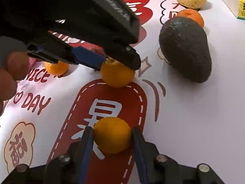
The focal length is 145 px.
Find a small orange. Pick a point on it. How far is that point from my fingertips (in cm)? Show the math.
Where the fingertips would meet: at (113, 132), depth ≈ 12.9 cm
Small orange: at (111, 134), depth ≈ 10.9 cm
Forward = object depth - fingertip depth = 10.9 - 12.9 = -2.0 cm
Right of the fingertips ≈ -0.1 cm
Down from the fingertips ≈ -0.4 cm
Total distance = √(forward² + right² + down²) = √((-2.0)² + (-0.1)² + (-0.4)²) = 2.0 cm
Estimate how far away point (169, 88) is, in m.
0.149
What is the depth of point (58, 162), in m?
0.072
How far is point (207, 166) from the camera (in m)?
0.063
